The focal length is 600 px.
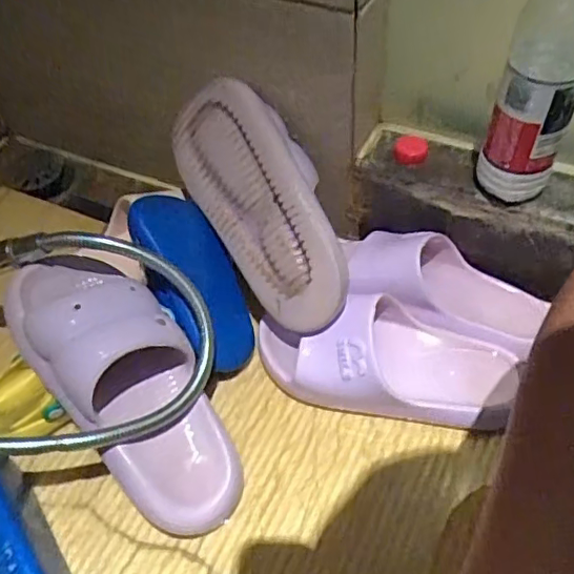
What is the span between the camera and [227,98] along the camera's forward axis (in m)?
0.546

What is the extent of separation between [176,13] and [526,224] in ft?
1.262

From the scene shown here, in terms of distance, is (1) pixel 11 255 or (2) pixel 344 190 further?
(2) pixel 344 190

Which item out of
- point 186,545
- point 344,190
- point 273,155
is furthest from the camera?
point 344,190

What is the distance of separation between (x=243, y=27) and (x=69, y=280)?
284 mm

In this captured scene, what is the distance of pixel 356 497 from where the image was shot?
0.494 meters

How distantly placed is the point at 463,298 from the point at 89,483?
1.254 ft

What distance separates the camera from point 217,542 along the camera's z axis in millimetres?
480

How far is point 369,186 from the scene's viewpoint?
0.598m

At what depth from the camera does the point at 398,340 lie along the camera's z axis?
1.797ft

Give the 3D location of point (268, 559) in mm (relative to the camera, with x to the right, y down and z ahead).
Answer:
(-14, 213, 468)

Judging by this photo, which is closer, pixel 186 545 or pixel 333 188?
pixel 186 545

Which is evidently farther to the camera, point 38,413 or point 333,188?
point 333,188

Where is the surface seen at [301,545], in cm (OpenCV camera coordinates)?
(1.1, 20.5, 47.6)

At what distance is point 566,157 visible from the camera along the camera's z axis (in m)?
0.545

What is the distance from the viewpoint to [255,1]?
0.507 meters

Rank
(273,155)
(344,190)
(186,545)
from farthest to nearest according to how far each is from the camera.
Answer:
(344,190) > (273,155) > (186,545)

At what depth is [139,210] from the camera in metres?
0.560

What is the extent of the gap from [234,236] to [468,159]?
0.239 m

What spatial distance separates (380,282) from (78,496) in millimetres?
333

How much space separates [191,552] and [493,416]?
0.904 feet

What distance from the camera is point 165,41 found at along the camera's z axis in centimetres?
64.2

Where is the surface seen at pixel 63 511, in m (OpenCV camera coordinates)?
(-0.187, 0.188, 0.502)
